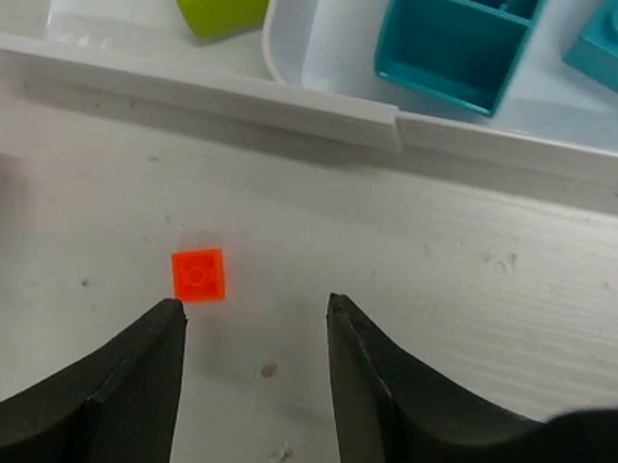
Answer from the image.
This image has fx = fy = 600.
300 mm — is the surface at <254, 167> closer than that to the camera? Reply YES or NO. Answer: YES
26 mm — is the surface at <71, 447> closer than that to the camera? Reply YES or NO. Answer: NO
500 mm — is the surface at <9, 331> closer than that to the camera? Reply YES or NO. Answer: YES
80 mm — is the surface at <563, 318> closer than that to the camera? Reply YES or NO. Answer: NO
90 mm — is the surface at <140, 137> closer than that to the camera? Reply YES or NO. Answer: NO
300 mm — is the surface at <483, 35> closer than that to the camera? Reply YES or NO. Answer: YES
